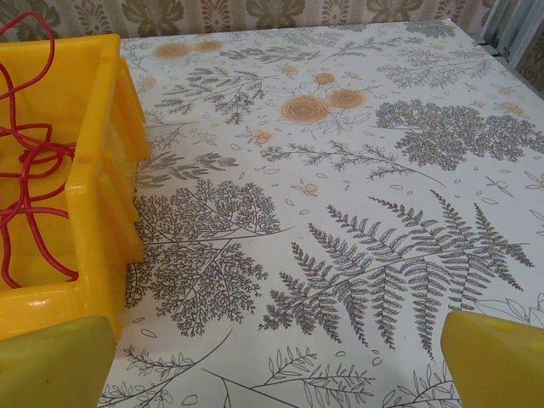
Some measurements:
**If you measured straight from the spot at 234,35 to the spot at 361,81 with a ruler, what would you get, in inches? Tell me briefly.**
6.6 inches

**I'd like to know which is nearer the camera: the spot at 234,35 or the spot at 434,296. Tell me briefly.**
Going with the spot at 434,296.

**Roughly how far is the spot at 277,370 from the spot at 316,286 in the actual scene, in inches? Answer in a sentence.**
That's roughly 1.9 inches.

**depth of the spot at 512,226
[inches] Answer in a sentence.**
The camera is 8.0 inches from the spot at 512,226.

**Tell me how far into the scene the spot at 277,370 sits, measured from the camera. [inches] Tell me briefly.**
Maybe 6.0 inches.

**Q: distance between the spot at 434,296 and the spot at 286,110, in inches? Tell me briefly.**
~7.3 inches

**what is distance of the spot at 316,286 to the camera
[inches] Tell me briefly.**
Depth: 7.1 inches.

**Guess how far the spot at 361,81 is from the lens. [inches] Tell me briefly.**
Estimated at 12.5 inches.

